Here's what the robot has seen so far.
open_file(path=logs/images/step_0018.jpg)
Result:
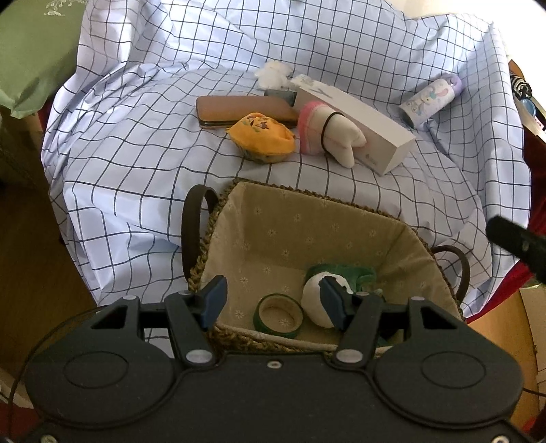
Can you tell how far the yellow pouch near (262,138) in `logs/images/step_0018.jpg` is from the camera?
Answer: About 26.1 cm
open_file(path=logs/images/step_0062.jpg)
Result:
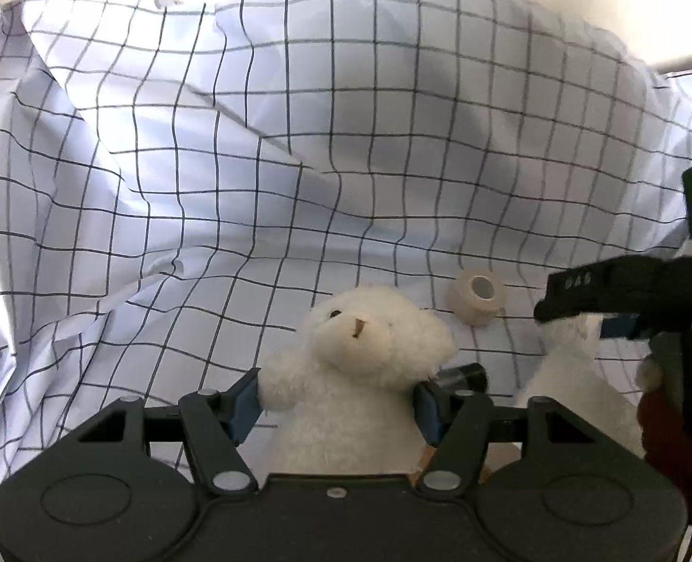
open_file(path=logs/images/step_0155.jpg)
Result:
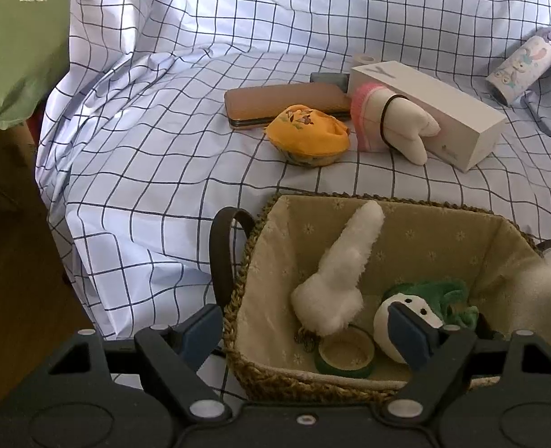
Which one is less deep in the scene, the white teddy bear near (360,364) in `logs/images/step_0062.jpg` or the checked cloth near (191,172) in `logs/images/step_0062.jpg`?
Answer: The white teddy bear
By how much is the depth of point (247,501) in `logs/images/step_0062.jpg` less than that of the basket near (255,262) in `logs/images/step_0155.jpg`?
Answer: 16.4 cm
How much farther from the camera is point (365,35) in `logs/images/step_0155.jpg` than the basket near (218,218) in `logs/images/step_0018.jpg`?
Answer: 31.3 cm
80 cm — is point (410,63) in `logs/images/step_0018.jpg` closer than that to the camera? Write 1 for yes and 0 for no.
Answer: 1
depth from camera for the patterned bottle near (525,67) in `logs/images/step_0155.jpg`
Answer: About 39.1 cm
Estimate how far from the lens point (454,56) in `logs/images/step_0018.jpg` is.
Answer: About 41.2 cm
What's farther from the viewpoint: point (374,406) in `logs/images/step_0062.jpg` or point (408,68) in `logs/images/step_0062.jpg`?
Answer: Point (408,68) in `logs/images/step_0062.jpg`
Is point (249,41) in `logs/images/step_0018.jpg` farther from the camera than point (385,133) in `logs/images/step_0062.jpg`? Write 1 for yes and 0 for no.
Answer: 1
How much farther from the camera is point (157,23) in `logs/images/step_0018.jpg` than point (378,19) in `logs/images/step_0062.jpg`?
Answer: 16.8 cm
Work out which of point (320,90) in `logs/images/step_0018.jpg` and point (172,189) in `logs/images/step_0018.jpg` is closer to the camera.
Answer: Point (172,189) in `logs/images/step_0018.jpg`
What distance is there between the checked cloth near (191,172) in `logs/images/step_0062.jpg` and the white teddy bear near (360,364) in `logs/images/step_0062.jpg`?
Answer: About 22.8 cm
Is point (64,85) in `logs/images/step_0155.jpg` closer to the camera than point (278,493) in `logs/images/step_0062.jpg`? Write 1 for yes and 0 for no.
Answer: 0
